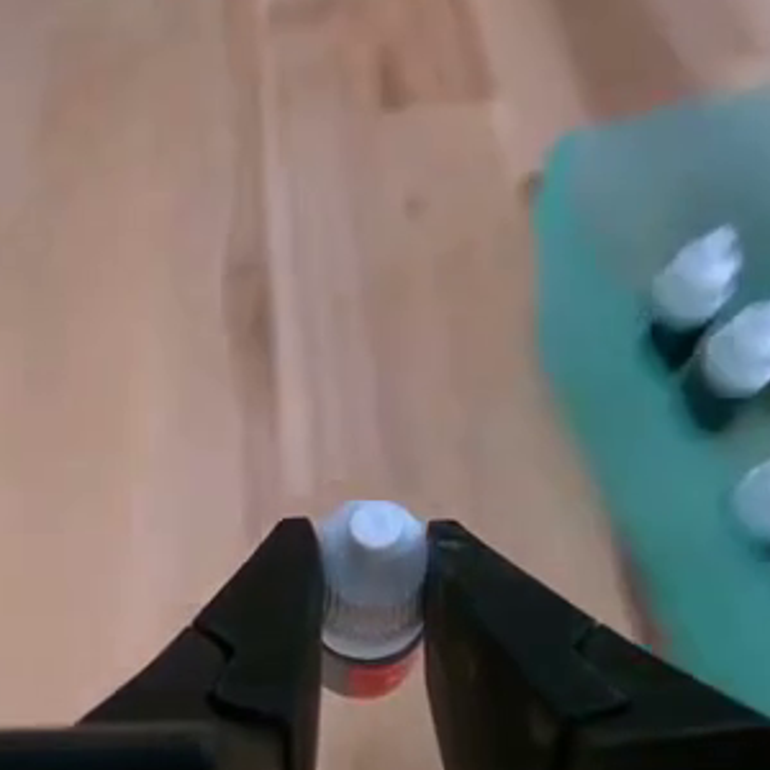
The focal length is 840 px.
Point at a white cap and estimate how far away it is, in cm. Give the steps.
Location: (696, 283)
Edges: (677, 254), (724, 301)
Size in pixels = √((724 - 677)² + (301 - 254)²) = 66 px
Physical size ≈ 1.7 cm
Depth = focal length · physical size / size in pixels = 840 · 1.7 / 66 = 21.6 cm
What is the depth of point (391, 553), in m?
0.098
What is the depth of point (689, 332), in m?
0.234
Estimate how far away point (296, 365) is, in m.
0.260
